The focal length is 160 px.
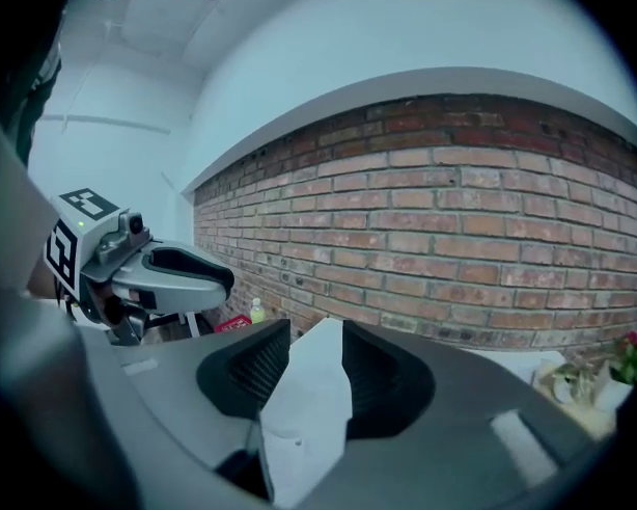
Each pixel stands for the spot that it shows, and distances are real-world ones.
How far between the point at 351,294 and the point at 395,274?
152mm

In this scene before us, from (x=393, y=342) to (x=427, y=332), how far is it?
438mm

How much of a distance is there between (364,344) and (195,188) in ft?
5.639

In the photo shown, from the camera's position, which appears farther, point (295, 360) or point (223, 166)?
point (223, 166)

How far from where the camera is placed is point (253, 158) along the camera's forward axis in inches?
27.56

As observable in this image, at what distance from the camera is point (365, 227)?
1.439 feet

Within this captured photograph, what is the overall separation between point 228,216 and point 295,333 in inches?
30.57

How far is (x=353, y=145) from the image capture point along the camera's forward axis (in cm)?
42.3

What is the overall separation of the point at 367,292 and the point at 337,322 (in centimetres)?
14.6

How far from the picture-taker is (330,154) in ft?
1.539

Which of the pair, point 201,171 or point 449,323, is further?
point 201,171

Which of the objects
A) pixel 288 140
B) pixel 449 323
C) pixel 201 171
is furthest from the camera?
pixel 201 171

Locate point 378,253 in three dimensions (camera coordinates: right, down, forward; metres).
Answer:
(0.168, -0.002, 0.426)

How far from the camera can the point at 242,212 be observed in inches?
30.93

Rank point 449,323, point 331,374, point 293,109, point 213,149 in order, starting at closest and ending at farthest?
point 331,374, point 449,323, point 293,109, point 213,149

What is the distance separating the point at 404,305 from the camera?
397mm

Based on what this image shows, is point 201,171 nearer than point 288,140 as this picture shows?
No

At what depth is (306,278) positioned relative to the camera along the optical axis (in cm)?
57.8

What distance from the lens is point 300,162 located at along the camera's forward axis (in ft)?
1.775

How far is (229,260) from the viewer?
0.912 meters

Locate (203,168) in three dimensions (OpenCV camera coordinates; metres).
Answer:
(-0.717, -0.528, 0.764)

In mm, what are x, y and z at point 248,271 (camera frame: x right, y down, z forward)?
(-373, 91, 794)

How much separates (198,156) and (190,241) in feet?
3.022
